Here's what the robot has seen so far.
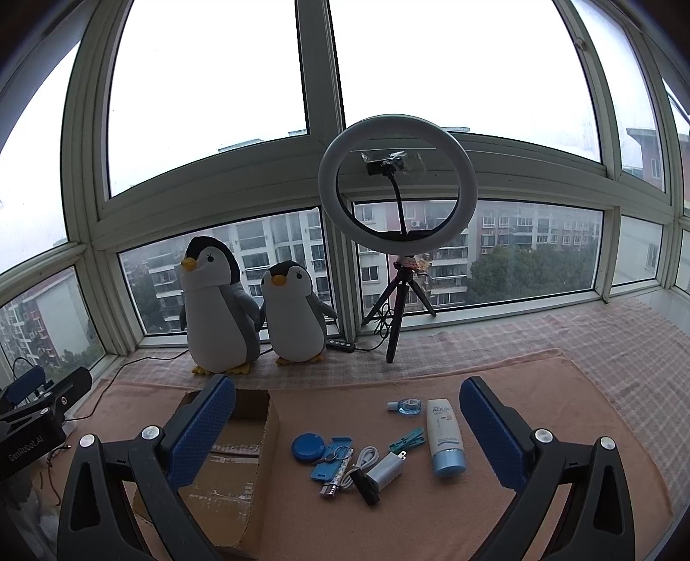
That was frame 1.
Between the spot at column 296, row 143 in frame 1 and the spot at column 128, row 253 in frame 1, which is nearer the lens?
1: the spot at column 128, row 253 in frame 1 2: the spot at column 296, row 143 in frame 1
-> 2: the spot at column 296, row 143 in frame 1
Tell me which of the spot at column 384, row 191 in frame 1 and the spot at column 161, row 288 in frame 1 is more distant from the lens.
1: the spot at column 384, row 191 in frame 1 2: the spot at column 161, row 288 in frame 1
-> 2: the spot at column 161, row 288 in frame 1
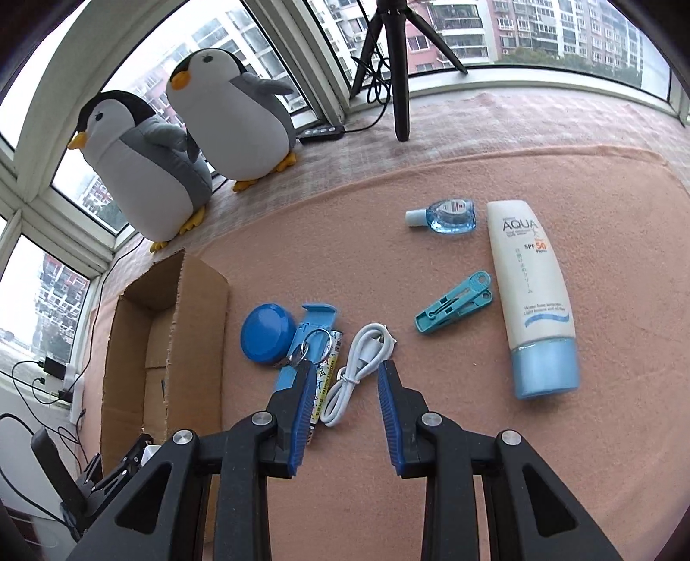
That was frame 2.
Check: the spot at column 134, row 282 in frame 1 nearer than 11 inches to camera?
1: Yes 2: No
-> 2: No
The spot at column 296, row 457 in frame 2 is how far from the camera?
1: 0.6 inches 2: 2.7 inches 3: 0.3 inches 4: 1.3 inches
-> 2: 2.7 inches
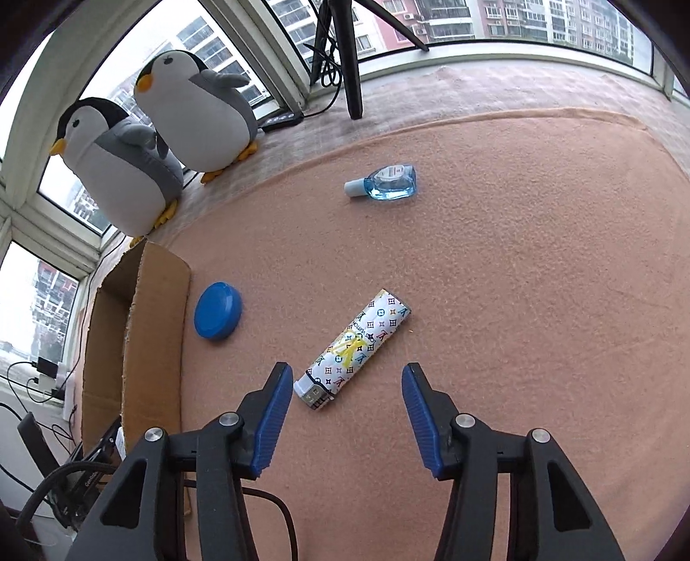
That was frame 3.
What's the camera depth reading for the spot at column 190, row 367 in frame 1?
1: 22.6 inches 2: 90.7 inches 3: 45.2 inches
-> 1: 22.6 inches
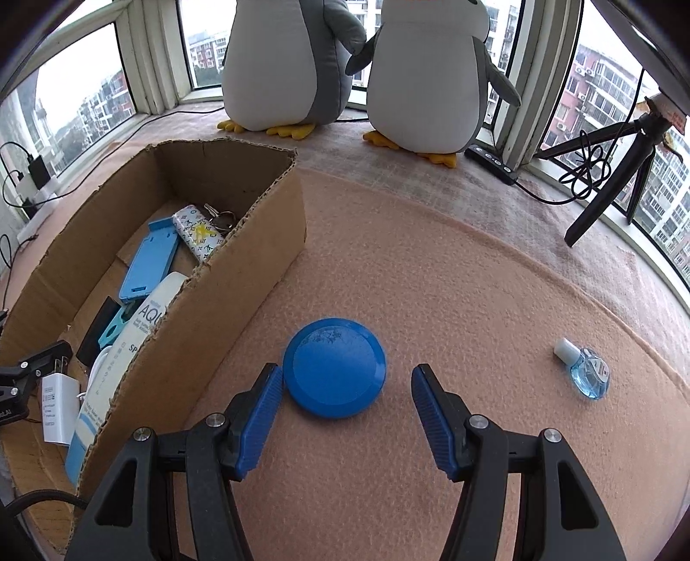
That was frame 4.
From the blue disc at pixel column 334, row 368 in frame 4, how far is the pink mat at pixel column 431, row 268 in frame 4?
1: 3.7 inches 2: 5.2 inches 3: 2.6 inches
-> 1: 3.7 inches
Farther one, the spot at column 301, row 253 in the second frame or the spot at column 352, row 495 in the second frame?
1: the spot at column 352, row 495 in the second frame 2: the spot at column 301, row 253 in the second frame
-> 2: the spot at column 301, row 253 in the second frame
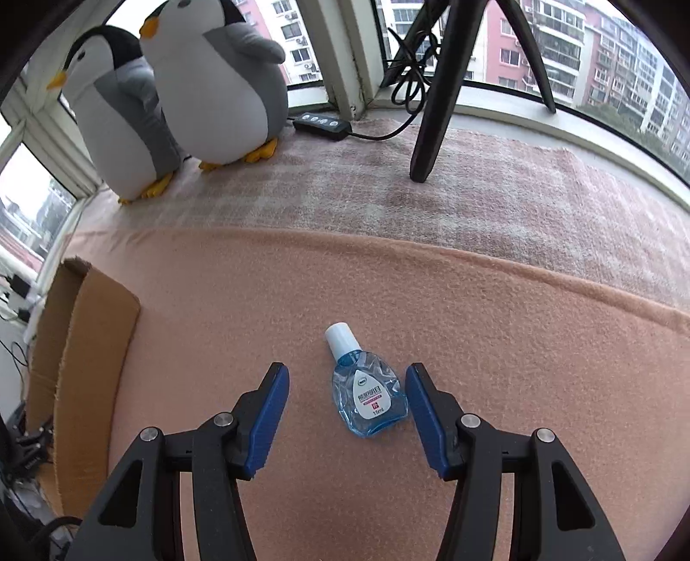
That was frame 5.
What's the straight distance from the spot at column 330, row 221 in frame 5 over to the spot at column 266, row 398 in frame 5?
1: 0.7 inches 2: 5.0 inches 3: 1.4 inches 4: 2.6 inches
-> 2: 5.0 inches
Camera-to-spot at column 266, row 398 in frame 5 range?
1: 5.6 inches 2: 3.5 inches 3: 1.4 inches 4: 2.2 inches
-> 2: 3.5 inches
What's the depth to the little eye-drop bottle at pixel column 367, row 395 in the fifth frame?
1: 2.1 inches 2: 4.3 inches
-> 2: 4.3 inches
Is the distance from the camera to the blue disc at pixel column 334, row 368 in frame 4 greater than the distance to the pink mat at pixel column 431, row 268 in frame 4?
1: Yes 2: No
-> 2: No
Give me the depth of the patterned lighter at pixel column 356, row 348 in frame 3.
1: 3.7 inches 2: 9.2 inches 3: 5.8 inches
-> 3: 5.8 inches
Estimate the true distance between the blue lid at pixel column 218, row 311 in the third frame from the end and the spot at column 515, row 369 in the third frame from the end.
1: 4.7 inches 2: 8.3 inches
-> 2: 8.3 inches
